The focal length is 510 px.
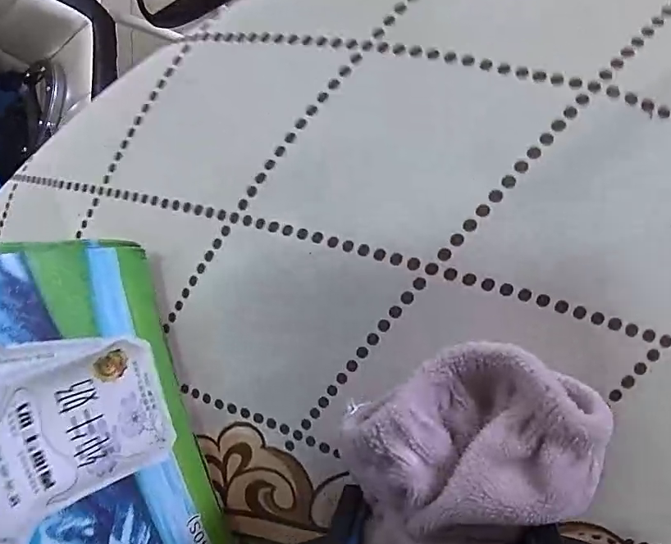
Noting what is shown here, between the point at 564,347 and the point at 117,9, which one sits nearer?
the point at 564,347

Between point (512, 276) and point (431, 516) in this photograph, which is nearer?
point (431, 516)

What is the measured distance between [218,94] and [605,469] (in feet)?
0.469

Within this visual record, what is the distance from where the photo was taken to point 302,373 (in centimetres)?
12.6

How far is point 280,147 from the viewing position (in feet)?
0.423

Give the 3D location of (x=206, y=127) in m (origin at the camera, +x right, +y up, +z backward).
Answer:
(-0.038, 0.043, -0.139)

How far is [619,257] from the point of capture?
0.316 ft

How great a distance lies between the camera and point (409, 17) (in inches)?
4.54

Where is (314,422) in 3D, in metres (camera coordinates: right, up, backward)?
(-0.006, -0.038, -0.126)

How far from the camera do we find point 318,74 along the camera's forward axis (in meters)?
0.125

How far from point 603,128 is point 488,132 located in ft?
0.086

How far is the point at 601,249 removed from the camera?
98 millimetres

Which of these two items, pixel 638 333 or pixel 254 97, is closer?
pixel 638 333

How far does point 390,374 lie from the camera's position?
0.385 feet

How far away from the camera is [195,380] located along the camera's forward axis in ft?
0.462

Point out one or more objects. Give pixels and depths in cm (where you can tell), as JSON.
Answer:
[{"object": "white dotted-diamond tablecloth", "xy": [600, 138], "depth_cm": 9.8}, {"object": "fuzzy lilac sock", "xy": [477, 465], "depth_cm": 8.1}, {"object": "blue-and-green printed milk carton box", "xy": [1, 432]}]

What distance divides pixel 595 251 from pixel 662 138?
0.031m

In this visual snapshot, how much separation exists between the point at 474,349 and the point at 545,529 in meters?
0.039
